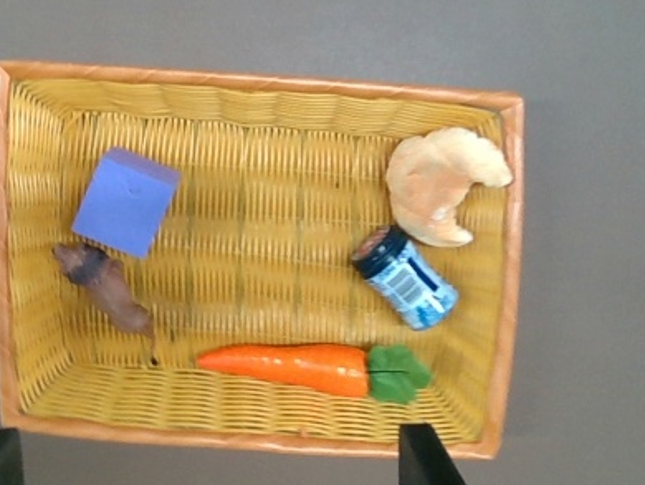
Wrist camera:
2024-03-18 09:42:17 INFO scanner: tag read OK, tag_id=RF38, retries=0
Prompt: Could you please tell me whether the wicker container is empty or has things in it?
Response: It has things in it.

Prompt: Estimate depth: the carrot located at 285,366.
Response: approx. 0.540 m

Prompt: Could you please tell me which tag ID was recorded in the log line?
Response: RF38

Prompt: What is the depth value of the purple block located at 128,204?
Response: approx. 0.463 m

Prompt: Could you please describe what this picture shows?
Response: A yellow woven basket on a gray surface holds a purple block, a small brown animal figure, a carrot, a blue-and-white container and a crescent-shaped piece of bread.

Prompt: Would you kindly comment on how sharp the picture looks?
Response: The picture is slightly soft, but the objects are still easy to make out.

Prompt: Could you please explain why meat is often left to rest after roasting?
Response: Resting helps the meat hold on to its juices when it is sliced.

